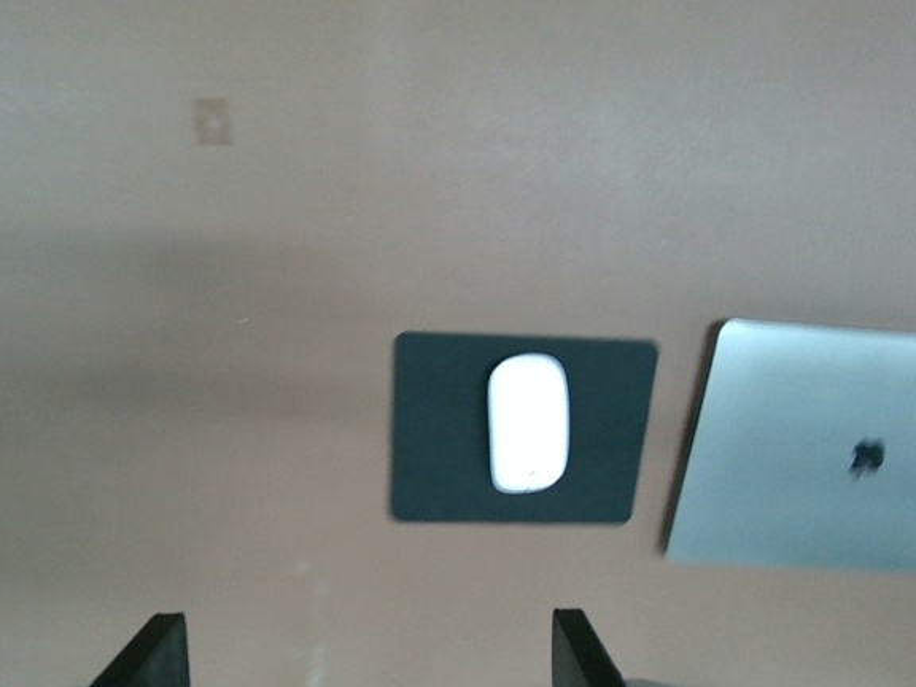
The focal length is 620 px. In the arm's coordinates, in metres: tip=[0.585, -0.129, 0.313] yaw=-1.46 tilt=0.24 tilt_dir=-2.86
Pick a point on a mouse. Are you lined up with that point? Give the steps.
Mouse: at (528, 390)
Where the gripper would land: (379, 337)
Gap right in the image: about 0.111 m
Gap up in the image: about -0.042 m
Image right, in the arm's axes = (cos(yaw), sin(yaw)) = (cos(-1.46), sin(-1.46)) = (0.111, -0.994)
Image up, in the arm's axes = (-sin(yaw), cos(yaw)) = (0.994, 0.111)
Move = gap right * image right + gap up * image up = 0.111 * (0.111, -0.994) + (-0.042) * (0.994, 0.111) = (-0.029, -0.115) m
New position = tip + move = (0.585, -0.129) + (-0.029, -0.115) = (0.556, -0.244) m
Distance to move = sqrt((-0.029)^2 + (-0.115)^2) = 0.119 m
Lined up (within 0.02 m)? 0.119 >= 0.02, so no
